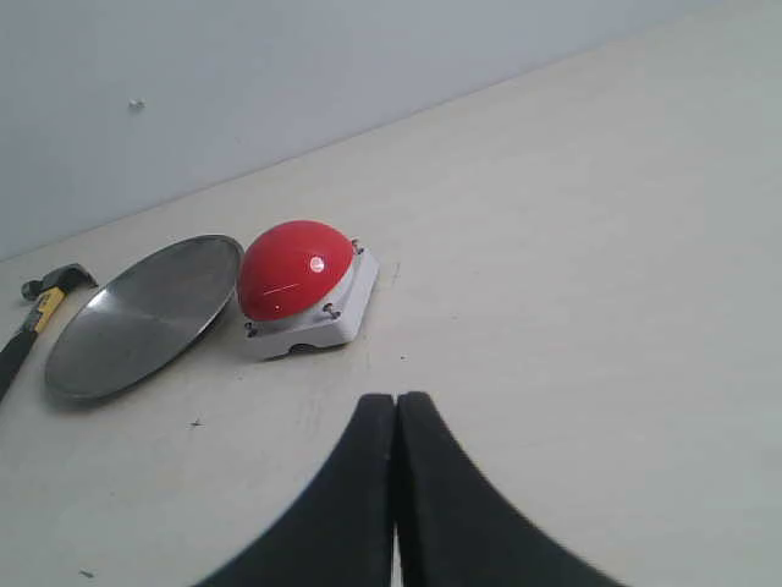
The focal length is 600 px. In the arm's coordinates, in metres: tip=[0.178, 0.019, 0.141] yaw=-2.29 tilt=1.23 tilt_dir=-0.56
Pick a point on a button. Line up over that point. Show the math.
Button: pixel (297, 272)
Where the gripper would land: below the image
Gap right in the image ≈ -0.123 m
Gap up in the image ≈ 0.236 m
Image right, in the arm's axes = (cos(yaw), sin(yaw)) = (cos(-2.29), sin(-2.29)) = (-0.659, -0.752)
Image up, in the arm's axes = (-sin(yaw), cos(yaw)) = (0.752, -0.659)
Move = gap right × image right + gap up × image up = -0.123 × (-0.659, -0.752) + 0.236 × (0.752, -0.659) = (0.259, -0.063) m
New position = tip + move = (0.178, 0.019) + (0.259, -0.063) = (0.437, -0.044) m
Distance to move = √(0.259² + (-0.063)²) = 0.267 m
Already lined up (within 0.02 m)? 0.267 ≥ 0.02, so no
